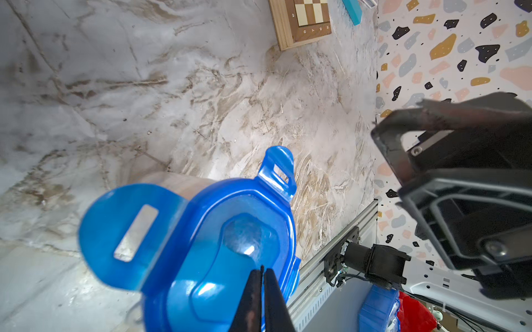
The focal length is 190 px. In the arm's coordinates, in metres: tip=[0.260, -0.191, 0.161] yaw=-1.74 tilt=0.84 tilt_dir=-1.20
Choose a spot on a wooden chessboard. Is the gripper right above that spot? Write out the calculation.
Wooden chessboard: at (302, 22)
Spot straight below the gripper: (168, 214)
Offset right in the image ≈ 0.187 m
Offset up in the image ≈ 0.251 m
Image right, in the arm's axes = (cos(yaw), sin(yaw)) = (cos(-1.74), sin(-1.74)) = (-0.168, -0.986)
Image up, in the arm's axes = (-sin(yaw), cos(yaw)) = (0.986, -0.168)
Move = offset right · image right + offset up · image up = 0.187 · (-0.168, -0.986) + 0.251 · (0.986, -0.168) = (0.216, -0.227) m
Target = tip + move = (0.260, -0.191) + (0.216, -0.227) = (0.476, -0.418) m
Distance to move = √(0.216² + (-0.227)²) = 0.313 m
Lined up (within 0.02 m)? 0.313 ≥ 0.02, so no
